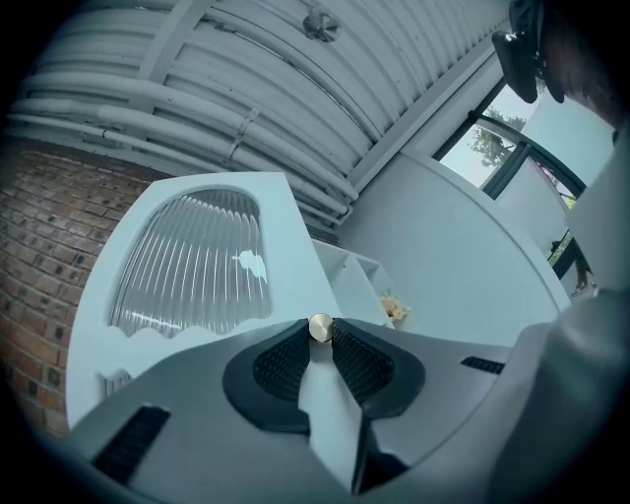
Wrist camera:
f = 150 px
| the small round metal knob @ 320,328 distance to camera | 0.101 metres |
| point 407,323 or point 401,224 in front | Point 407,323 |
| point 303,211/point 318,318 farther from lens | Point 303,211 |
| point 403,181 camera depth | 1.116 metres |
| point 382,144 rearward offset from point 387,343 | 1.124 metres |
| point 407,323 → the small round metal knob @ 320,328 length | 0.756 metres |
